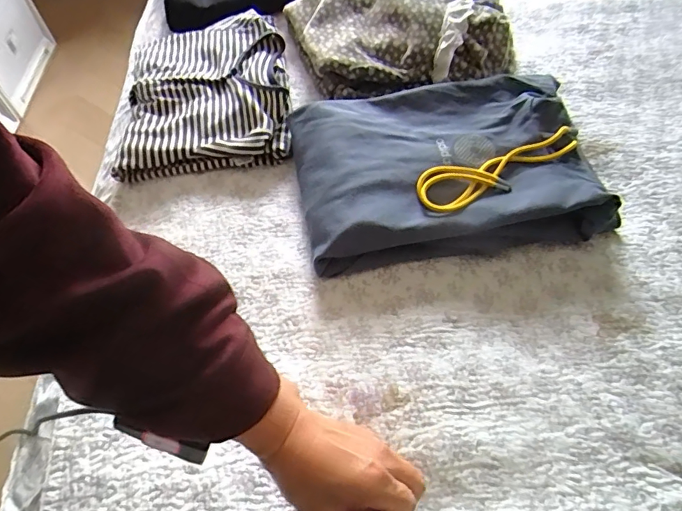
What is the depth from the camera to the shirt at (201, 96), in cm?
64.9
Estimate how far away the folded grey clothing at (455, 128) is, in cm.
54.5
